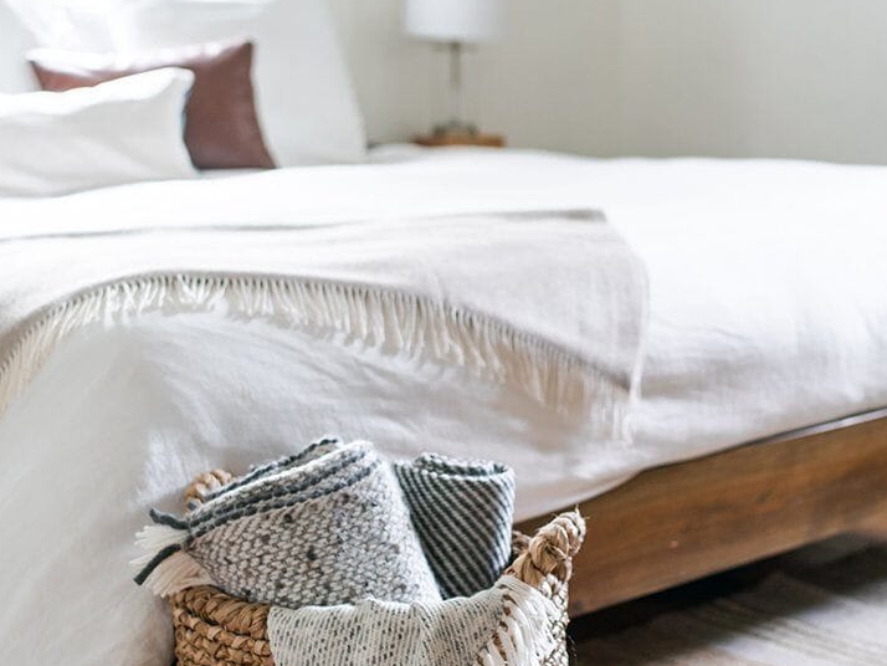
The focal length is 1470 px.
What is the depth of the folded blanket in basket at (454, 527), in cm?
147.8
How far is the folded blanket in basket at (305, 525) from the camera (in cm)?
134.1
